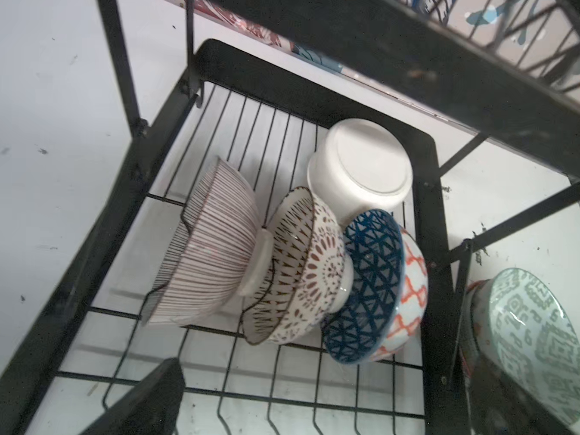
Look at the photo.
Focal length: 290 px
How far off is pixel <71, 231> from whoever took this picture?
Maybe 264 millimetres.
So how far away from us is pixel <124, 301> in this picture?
The camera is 252 millimetres from pixel <124, 301>.
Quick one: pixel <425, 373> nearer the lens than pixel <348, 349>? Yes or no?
no
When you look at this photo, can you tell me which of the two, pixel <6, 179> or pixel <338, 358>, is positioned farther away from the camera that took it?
Farther: pixel <6, 179>
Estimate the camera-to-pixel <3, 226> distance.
I'd say 255 millimetres.
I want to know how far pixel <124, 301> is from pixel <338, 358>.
About 173 millimetres apart.
